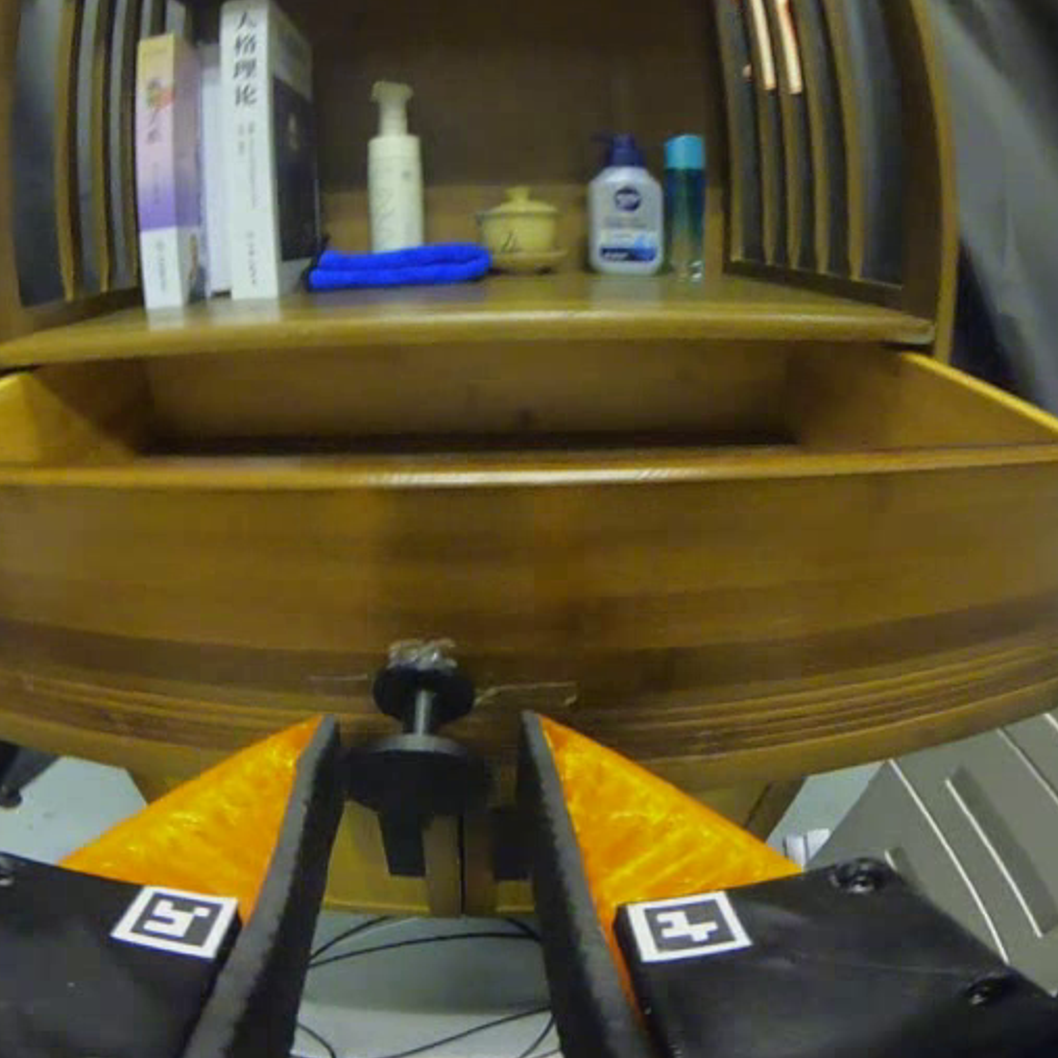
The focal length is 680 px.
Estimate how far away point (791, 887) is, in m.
0.061
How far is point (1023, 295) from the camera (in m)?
0.699
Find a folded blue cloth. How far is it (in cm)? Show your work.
Position in the image: (395, 270)
Opposite edges: (307, 274), (490, 261)
Size in the image = sqrt((490 - 307)^2 + (274 - 261)^2) = 183 px
Real size ≈ 13.2 cm
Distance = focal length * real size / size in the image = 680 * 13.2 / 183 = 49.0 cm
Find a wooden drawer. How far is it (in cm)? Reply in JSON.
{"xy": [478, 558], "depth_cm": 15.1}
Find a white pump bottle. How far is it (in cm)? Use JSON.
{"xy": [395, 172], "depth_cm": 49.9}
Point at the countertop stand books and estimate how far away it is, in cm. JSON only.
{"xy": [236, 149], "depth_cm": 40.6}
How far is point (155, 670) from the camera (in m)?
0.172
